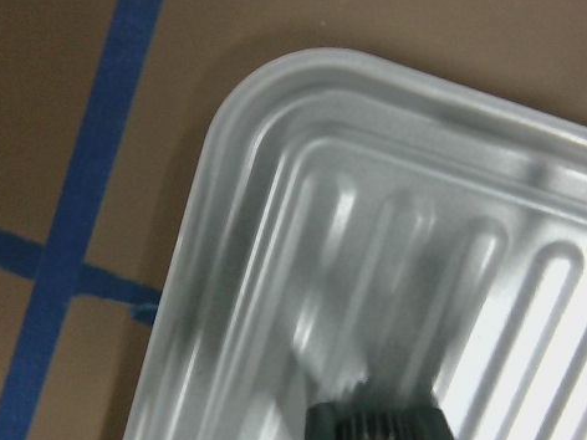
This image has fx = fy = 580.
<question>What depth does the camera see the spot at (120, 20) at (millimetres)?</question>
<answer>137 millimetres</answer>
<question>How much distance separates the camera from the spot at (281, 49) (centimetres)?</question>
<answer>13.6 centimetres</answer>
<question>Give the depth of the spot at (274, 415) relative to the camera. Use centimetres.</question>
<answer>15.2 centimetres</answer>
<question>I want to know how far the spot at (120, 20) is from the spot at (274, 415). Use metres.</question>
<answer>0.104 metres</answer>
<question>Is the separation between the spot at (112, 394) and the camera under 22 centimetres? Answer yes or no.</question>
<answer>yes</answer>
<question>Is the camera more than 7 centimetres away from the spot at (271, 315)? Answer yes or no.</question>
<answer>yes</answer>
